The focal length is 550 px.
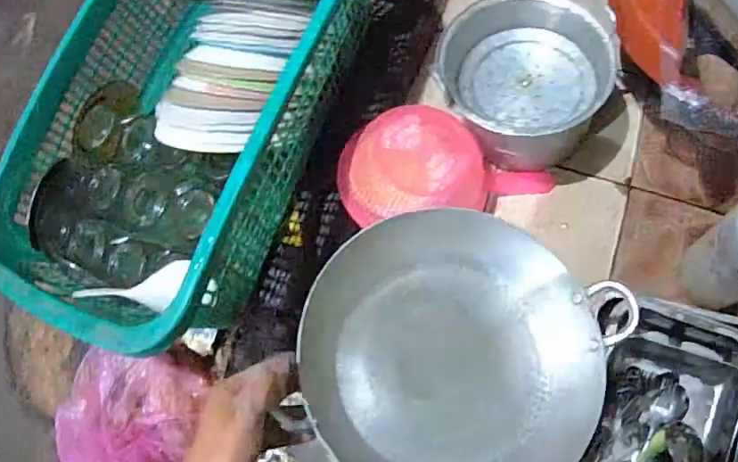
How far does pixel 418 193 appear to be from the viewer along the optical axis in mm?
674

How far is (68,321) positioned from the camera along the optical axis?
20.80 inches

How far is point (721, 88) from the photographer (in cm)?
45.9

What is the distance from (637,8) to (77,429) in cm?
93.5

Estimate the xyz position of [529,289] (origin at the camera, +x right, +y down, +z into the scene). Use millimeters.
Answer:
(159, 58, 527)

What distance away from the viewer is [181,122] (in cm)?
63.4

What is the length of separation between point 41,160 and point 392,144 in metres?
0.504

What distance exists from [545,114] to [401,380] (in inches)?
16.34

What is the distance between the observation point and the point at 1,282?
1.851 ft

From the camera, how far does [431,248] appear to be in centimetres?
54.4

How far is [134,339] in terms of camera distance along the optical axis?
1.672 ft

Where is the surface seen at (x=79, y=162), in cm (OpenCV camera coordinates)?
(-41.0, -10.3, 69.3)

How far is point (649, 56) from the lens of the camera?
23.85 inches

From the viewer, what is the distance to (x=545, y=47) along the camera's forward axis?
2.367 ft

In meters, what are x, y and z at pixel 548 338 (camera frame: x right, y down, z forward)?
(0.175, 0.105, 0.512)
